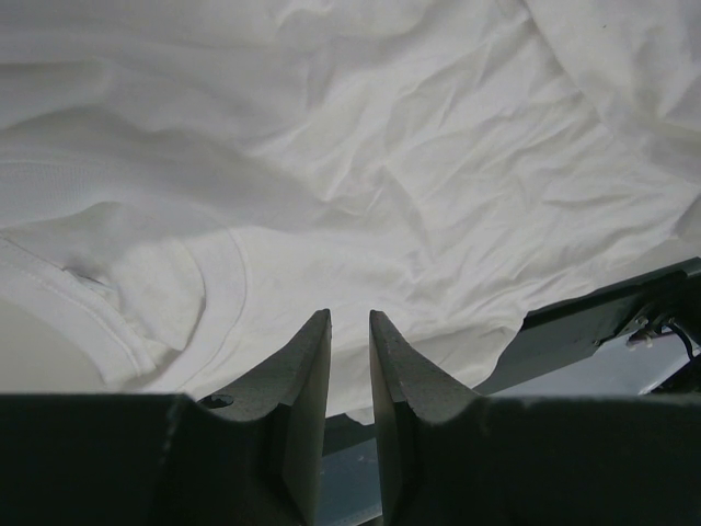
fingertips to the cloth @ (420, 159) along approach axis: 8 centimetres.
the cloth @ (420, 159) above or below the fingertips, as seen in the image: Above.
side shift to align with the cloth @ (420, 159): Right by 3 centimetres.
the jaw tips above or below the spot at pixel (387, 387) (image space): Above.
